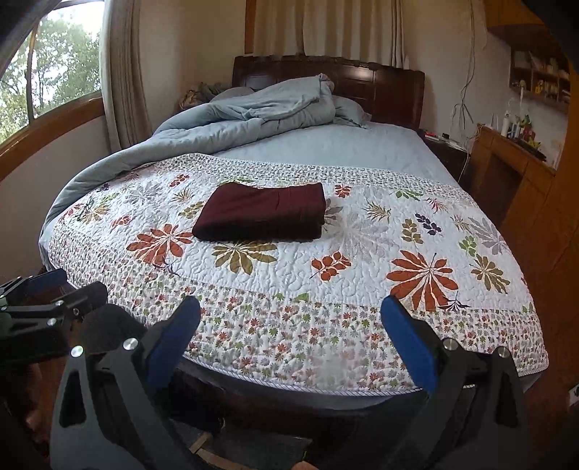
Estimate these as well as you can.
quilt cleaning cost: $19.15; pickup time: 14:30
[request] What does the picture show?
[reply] A bedroom with a large bed covered in a leaf-and-flower patterned quilt, a dark red folded item on top, and black robot parts in the foreground.
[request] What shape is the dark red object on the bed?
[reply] Roughly rectangular.
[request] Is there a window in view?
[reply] Yes, on the left.
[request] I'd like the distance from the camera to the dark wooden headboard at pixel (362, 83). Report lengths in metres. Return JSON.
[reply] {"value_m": 1.46}
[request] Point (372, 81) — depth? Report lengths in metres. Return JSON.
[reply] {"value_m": 1.43}
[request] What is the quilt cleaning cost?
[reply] The quilt cleaning cost is $19.15.
